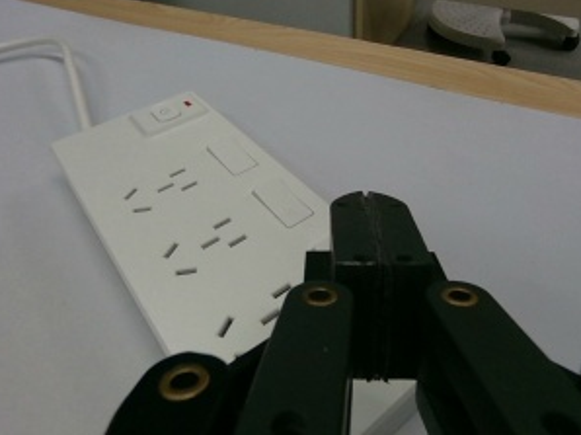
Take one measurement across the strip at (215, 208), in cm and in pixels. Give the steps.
Actual span ≈ 8.3 cm
Edges: (117, 265), (285, 169)
Span in the image = √((285 − 117)² + (265 − 169)²) = 193 px
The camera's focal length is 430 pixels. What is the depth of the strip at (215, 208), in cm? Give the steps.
Depth = focal length × actual span / span in the image = 430 × 8.3 / 193 = 18.5 cm
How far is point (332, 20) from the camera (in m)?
1.426
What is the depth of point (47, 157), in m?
0.257
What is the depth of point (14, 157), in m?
0.258
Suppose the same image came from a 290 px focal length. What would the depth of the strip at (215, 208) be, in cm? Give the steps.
Depth = focal length × actual span / span in the image = 290 × 8.3 / 193 = 12.5 cm
